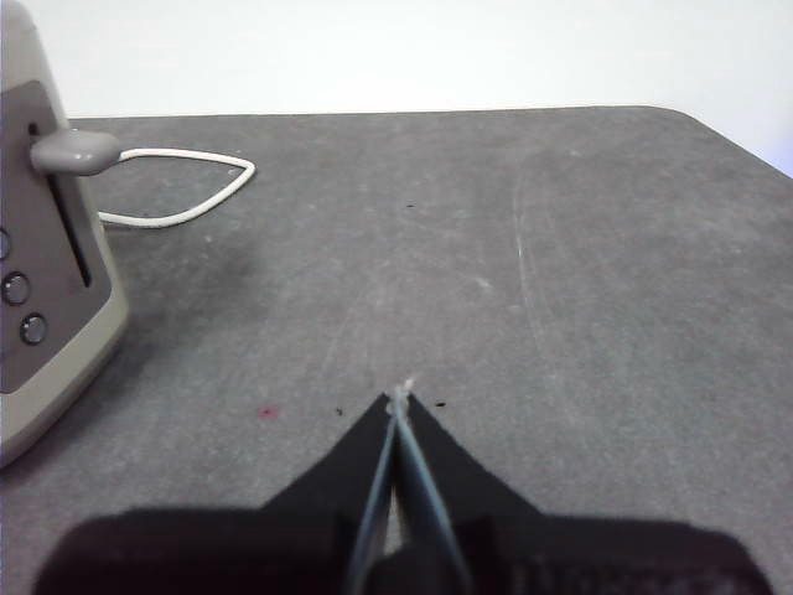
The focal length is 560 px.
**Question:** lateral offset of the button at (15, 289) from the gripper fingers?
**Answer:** left by 15.8 centimetres

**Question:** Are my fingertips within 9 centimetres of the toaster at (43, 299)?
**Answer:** no

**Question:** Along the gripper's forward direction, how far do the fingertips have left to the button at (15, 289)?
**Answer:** 9.8 centimetres

